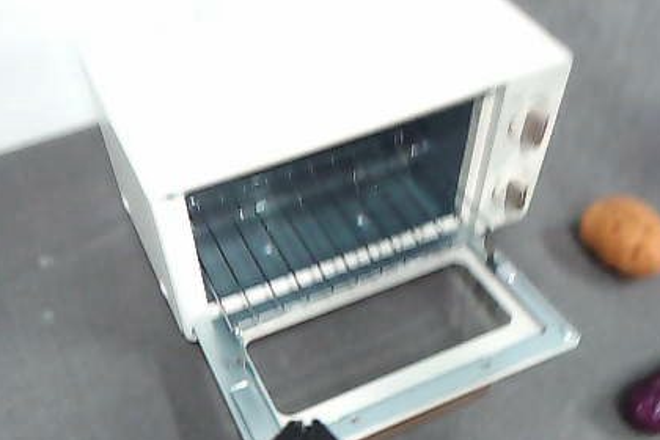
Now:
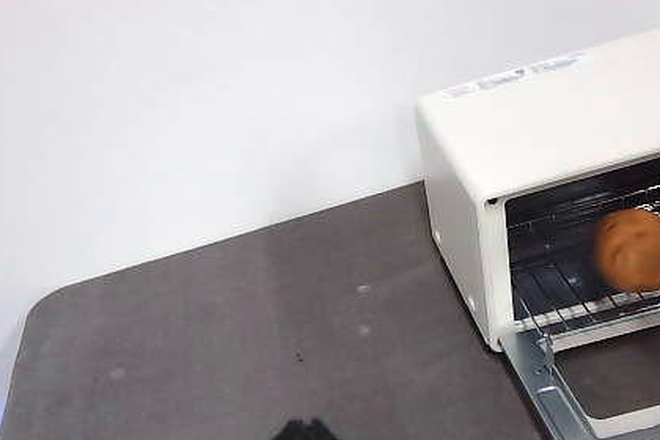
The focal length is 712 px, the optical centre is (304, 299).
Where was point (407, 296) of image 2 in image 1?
[97, 270]
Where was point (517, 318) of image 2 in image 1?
[211, 304]
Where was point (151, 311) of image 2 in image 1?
out of view
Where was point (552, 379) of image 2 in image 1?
[245, 373]
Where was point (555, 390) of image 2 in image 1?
[248, 386]
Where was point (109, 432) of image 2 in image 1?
out of view
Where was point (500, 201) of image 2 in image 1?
[179, 197]
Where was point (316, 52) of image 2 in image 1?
out of view
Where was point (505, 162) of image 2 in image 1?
[180, 151]
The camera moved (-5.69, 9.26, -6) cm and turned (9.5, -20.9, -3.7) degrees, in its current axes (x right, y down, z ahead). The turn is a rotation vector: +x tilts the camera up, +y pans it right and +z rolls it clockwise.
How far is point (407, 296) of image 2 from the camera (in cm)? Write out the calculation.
Match in image 1: (97, 270)
Lens distortion: small
Corrected for the turn = (97, 270) rotated by (-9.5, 20.9, 3.7) degrees = (361, 384)
Disparity in y = 384 - 296 = 88 px
Pixels from centre = 384 - 299 = 85 px
Depth = (focal length * move down - pixels from centre * move ahead) / disparity = (712 * 9.26 - 85 * (-6)) / 88 = (6593.12 - (-510)) / 88 = 7103.12 / 88 = 80.7 cm
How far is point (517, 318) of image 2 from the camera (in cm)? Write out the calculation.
Match in image 1: (211, 304)
Lens distortion: small
Corrected for the turn = (211, 304) rotated by (-9.5, 20.9, 3.7) degrees = (471, 428)
Disparity in y = 428 - 318 = 110 px
Pixels from centre = 428 - 299 = 129 px
Depth = (focal length * move down - pixels from centre * move ahead) / disparity = (712 * 9.26 - 129 * (-6)) / 110 = (6593.12 - (-774)) / 110 = 7367.12 / 110 = 67.0 cm
